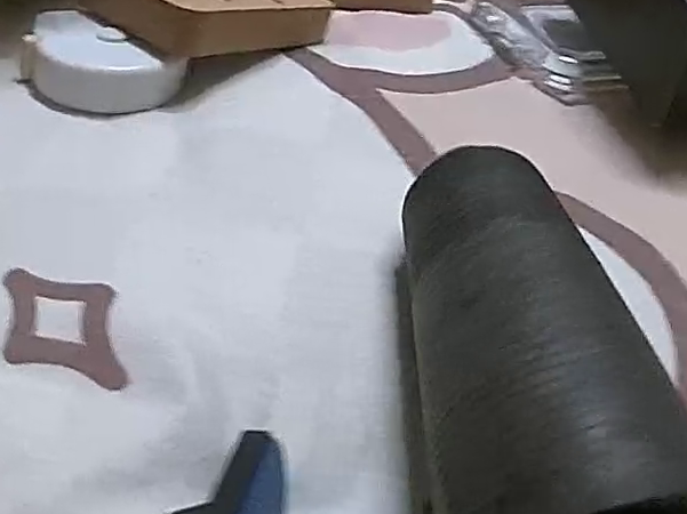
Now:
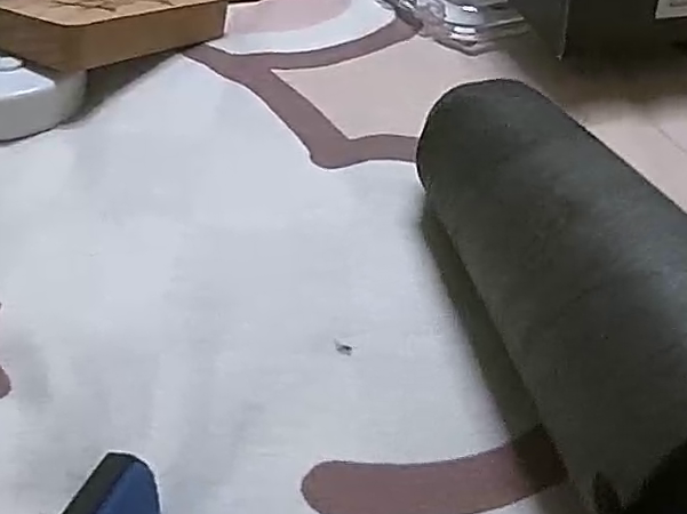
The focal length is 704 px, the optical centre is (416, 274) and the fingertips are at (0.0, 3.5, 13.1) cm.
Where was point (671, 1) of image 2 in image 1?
out of view
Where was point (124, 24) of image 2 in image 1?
[239, 17]
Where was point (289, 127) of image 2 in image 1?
[397, 152]
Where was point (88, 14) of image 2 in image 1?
[202, 0]
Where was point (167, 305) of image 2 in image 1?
[287, 320]
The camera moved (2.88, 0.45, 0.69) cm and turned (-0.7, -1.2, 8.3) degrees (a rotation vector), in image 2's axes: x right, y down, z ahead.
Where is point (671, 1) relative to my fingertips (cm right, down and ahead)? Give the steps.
Match in image 1: out of view, so can't triangulate
Depth ~ 19.2 cm
Right of the camera ~ 7.7 cm
Down from the camera ~ -8.3 cm
From the fingertips = (right, down, depth) - fingertips = (7.7, -8.3, 19.2) - (0.0, 3.5, 13.1) = (7.7, -11.8, 6.1) cm
Between the fingers? no
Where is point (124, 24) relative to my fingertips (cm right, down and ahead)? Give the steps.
Match in image 1: (239, 17)
Lens distortion: too large to triangulate
Depth ~ 19.1 cm
Right of the camera ~ -8.9 cm
Down from the camera ~ -7.6 cm
From the fingertips = (right, down, depth) - fingertips = (-8.9, -7.6, 19.1) - (0.0, 3.5, 13.1) = (-8.9, -11.1, 6.0) cm
Between the fingers? no
